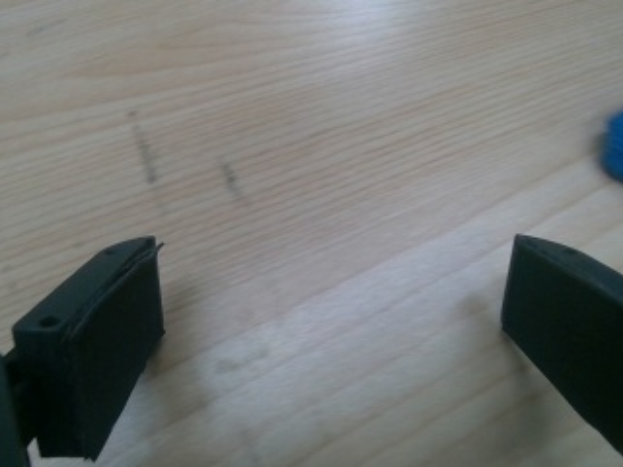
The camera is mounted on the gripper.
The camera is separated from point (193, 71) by 13.9 centimeters.
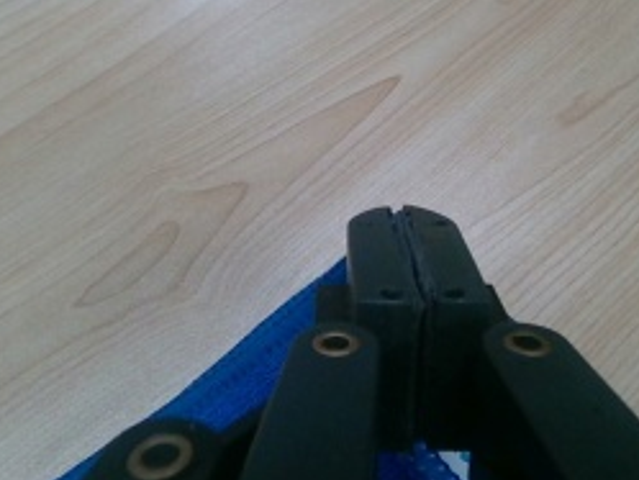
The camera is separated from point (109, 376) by 15.3 centimeters.
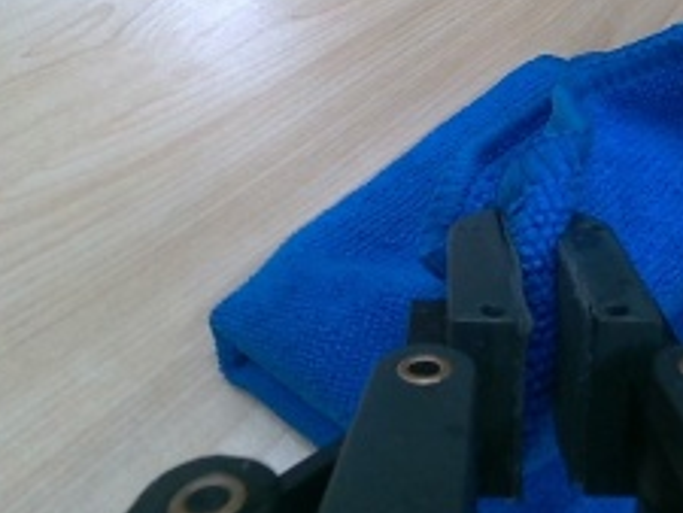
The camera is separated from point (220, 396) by 17.2 centimeters.
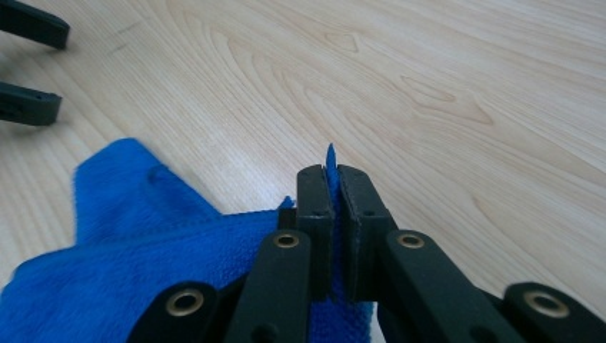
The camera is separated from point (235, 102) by 20.2 centimeters.
